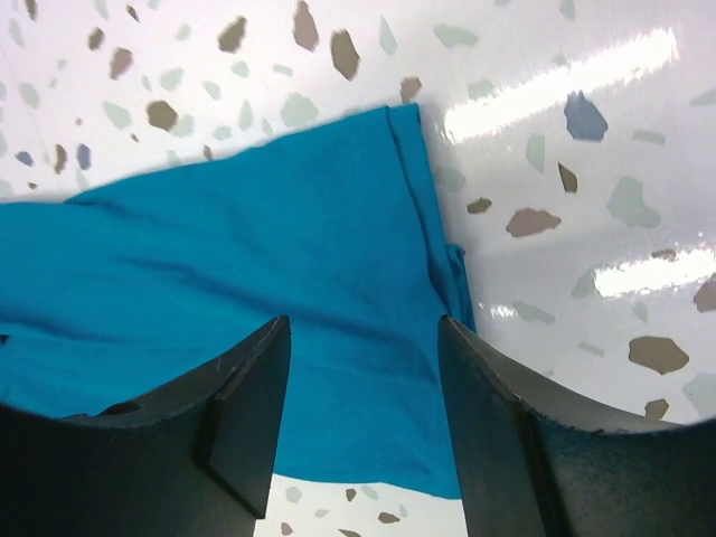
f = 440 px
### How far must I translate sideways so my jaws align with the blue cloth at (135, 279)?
left 5.7 inches

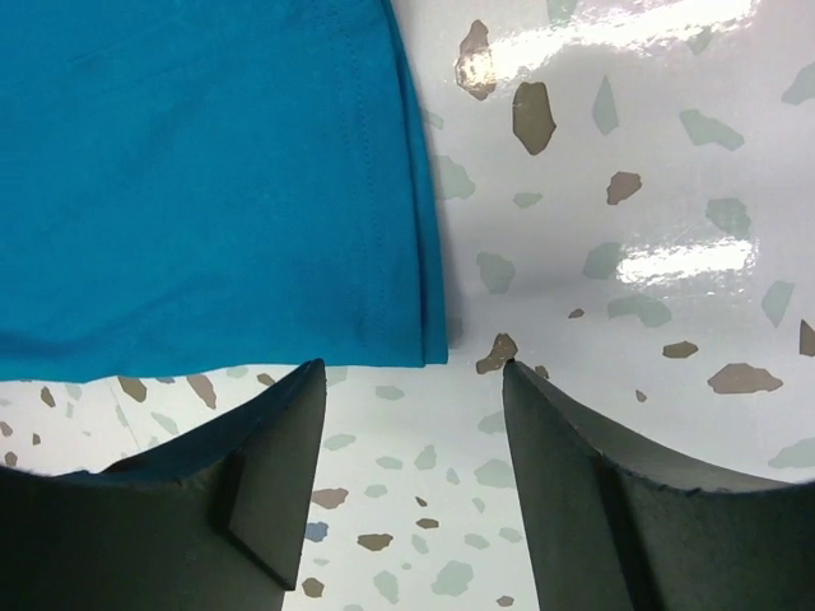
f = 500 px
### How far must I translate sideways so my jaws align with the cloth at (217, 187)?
left 2.8 inches

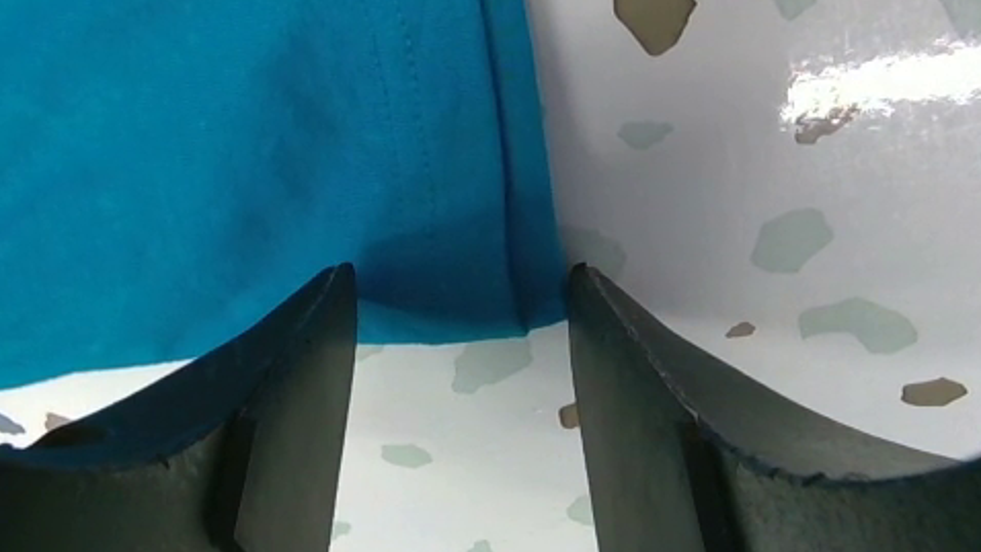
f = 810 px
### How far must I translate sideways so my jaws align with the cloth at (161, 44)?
left 2.1 inches

